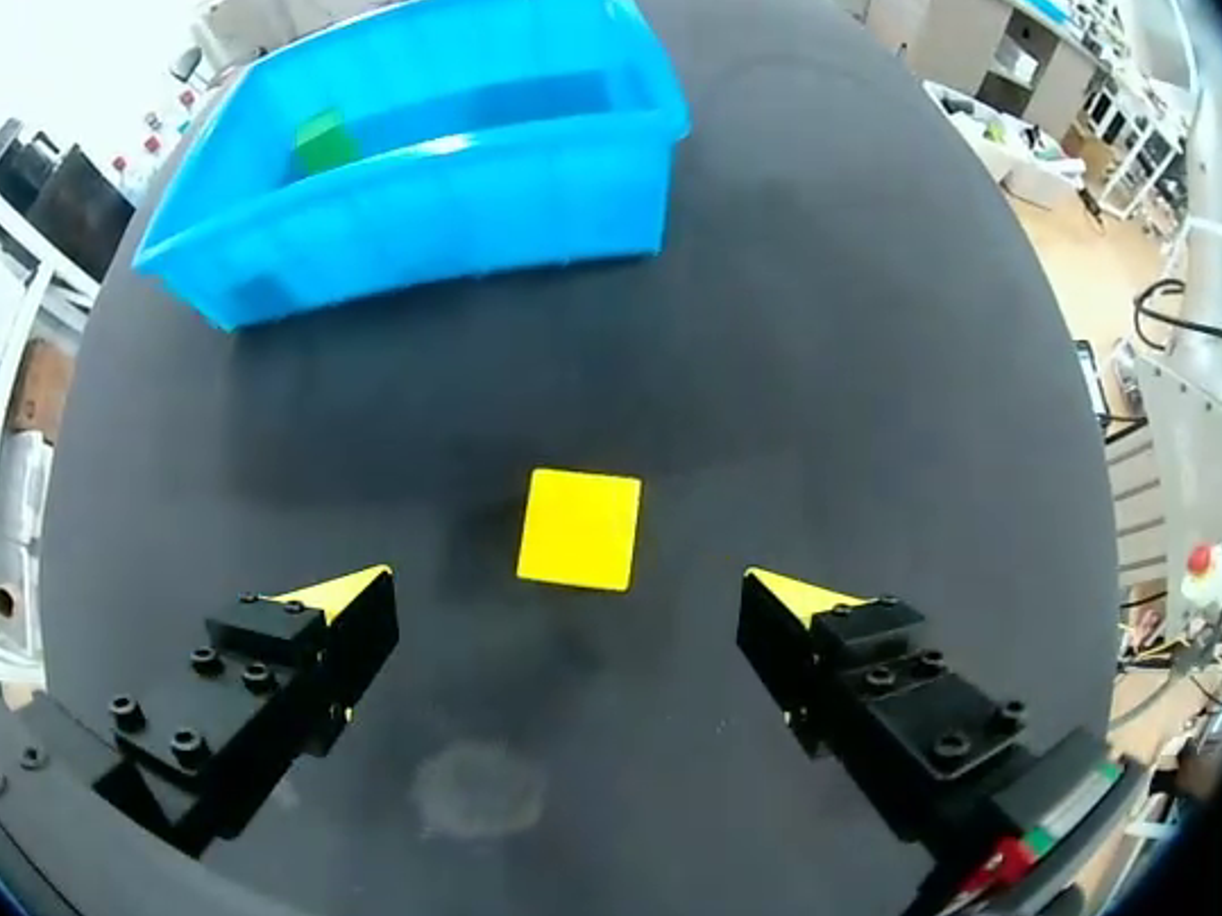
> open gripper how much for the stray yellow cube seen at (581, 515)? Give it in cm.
2.9 centimetres
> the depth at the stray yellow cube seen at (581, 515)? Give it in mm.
124 millimetres
